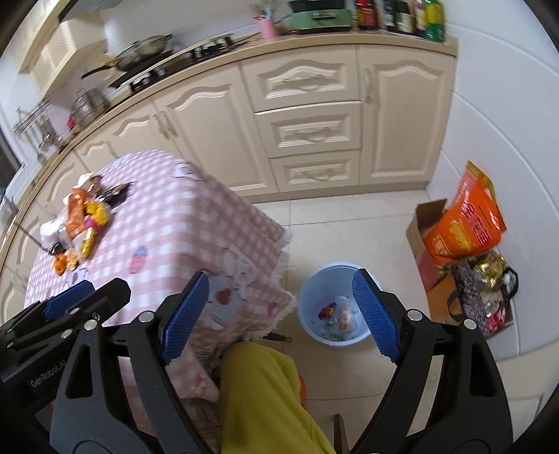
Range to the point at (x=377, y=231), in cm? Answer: Approx. 92.9 cm.
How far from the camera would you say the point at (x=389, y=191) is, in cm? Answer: Approx. 104.1 cm.
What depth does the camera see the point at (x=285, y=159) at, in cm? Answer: Approx. 92.5 cm.
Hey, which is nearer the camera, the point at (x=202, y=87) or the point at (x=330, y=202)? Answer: The point at (x=202, y=87).
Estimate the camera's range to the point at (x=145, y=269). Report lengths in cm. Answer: Approx. 17.2 cm.
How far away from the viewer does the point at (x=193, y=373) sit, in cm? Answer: Approx. 16.4 cm.
